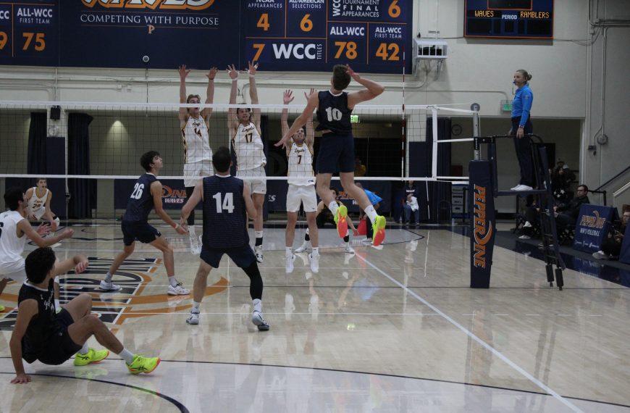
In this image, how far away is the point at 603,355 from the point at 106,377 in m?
3.75

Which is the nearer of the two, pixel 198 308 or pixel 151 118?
pixel 198 308

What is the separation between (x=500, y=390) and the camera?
4500 mm

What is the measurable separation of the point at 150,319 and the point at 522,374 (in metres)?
3.44

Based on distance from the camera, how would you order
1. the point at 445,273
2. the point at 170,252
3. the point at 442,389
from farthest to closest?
the point at 445,273, the point at 170,252, the point at 442,389

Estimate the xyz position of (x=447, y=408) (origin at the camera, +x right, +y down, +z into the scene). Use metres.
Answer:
(0.79, 1.21, 4.15)

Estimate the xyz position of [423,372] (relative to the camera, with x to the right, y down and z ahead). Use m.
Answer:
(0.76, 1.17, 4.91)

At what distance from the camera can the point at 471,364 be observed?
16.9ft

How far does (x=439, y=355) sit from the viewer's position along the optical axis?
5.38 meters

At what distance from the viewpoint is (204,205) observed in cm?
598

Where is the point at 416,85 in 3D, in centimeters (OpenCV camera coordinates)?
(266, -320, 1830)

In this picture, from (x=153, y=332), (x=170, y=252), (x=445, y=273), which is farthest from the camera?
(x=445, y=273)

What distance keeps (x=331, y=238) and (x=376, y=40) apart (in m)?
5.82

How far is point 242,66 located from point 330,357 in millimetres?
12844

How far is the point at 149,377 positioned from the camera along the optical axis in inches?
184

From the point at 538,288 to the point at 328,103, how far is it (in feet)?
12.5

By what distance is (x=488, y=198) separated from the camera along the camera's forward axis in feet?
27.2

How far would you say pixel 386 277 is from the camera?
9320mm

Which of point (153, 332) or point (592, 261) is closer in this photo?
point (153, 332)

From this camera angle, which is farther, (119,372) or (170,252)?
(170,252)

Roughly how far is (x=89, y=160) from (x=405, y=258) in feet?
35.4

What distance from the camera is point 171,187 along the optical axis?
18641 mm

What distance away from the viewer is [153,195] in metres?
7.46
